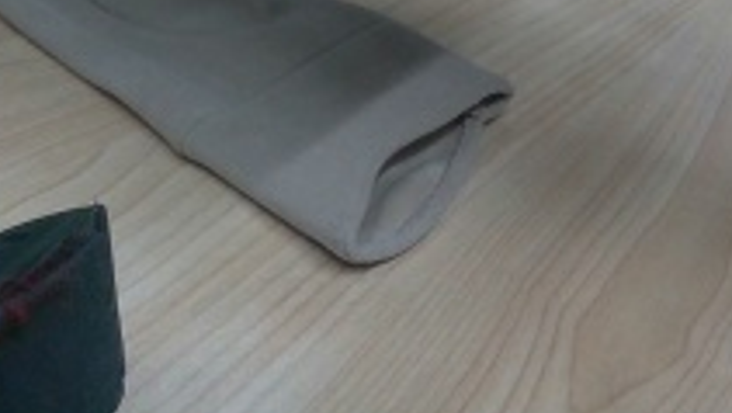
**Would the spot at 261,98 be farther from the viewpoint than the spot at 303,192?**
Yes.

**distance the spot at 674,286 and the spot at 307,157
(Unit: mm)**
I get 97 millimetres.

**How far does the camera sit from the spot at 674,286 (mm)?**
Roughly 177 millimetres from the viewpoint.

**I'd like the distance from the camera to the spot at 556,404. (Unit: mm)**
Estimated at 148 millimetres.

